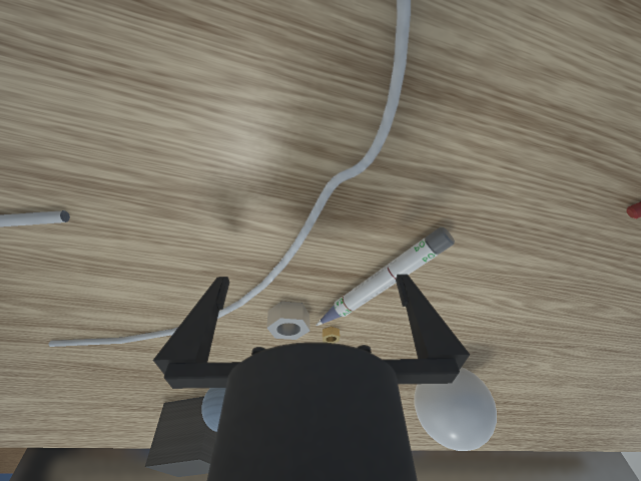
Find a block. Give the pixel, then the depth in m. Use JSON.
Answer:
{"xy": [181, 440], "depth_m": 0.282}

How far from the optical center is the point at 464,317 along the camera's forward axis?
9.13 inches

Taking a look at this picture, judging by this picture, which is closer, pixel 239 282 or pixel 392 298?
pixel 239 282

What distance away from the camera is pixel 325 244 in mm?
170

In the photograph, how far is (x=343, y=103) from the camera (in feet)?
0.390

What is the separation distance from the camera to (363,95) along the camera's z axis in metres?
0.117

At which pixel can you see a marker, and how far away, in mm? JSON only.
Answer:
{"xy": [389, 274], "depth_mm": 177}

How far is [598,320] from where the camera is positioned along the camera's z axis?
24.7 cm

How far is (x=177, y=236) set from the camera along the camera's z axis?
0.528 ft

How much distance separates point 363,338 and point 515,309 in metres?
0.117

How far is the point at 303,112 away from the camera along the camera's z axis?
0.395ft

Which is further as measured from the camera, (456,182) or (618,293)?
(618,293)

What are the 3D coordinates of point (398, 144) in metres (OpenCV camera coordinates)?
(0.034, -0.042, 0.132)

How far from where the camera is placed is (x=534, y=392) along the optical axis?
0.354 m

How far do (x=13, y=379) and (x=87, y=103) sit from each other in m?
0.285

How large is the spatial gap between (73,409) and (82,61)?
1.175 ft

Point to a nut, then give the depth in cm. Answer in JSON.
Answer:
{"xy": [288, 315], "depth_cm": 19.7}

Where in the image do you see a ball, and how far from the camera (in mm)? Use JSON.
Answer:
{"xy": [457, 412], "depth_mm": 238}

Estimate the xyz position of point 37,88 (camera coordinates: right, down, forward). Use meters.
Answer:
(-0.102, -0.055, 0.109)

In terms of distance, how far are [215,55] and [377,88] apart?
2.34 inches

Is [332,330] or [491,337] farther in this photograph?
[491,337]
